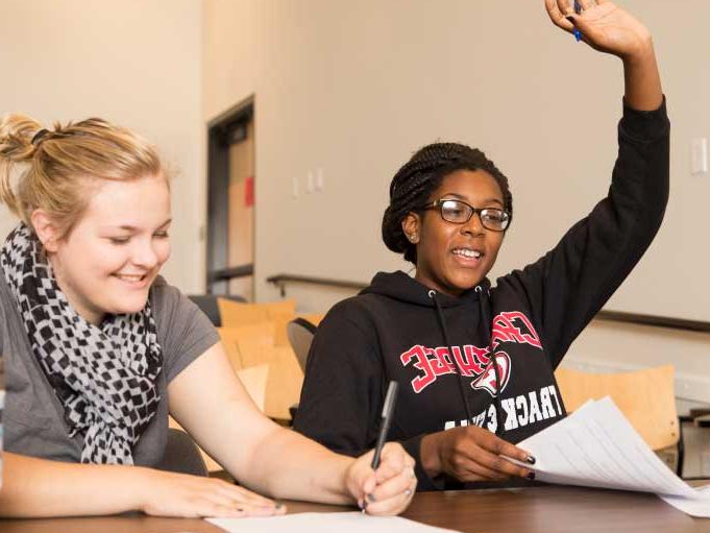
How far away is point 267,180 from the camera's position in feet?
25.9

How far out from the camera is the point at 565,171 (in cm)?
420

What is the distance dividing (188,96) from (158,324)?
324 inches

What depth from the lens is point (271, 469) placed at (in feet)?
4.81

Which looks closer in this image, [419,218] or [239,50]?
[419,218]

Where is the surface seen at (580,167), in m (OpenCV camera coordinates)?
(0.84, -0.37, 4.11)

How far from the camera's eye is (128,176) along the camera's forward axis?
145cm

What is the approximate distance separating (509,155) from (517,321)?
2661 mm

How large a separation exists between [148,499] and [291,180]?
6.20 meters

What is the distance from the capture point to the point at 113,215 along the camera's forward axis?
4.72 feet

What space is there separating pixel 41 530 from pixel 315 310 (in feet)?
19.2

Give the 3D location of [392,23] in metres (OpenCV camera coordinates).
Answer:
(0.20, -1.28, 5.79)

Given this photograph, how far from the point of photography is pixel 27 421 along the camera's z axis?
1.46m

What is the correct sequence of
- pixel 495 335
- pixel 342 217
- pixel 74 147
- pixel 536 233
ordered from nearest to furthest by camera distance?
1. pixel 74 147
2. pixel 495 335
3. pixel 536 233
4. pixel 342 217

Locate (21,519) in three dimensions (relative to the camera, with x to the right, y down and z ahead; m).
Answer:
(-0.36, 0.27, 1.19)

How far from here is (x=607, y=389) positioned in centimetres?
293

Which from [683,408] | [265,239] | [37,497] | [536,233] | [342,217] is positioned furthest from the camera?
[265,239]

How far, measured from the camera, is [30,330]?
147 cm

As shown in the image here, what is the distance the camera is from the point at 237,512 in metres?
1.21

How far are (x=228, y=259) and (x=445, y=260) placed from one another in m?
7.34

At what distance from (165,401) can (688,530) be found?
0.78 meters

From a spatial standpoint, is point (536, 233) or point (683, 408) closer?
point (683, 408)
